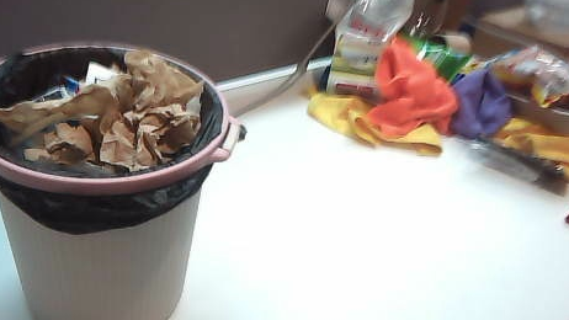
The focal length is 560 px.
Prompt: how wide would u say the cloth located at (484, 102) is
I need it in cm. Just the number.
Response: 9.2

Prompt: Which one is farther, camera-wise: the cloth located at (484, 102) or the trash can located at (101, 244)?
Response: cloth

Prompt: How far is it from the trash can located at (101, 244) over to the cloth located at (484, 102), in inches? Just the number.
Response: 32.7

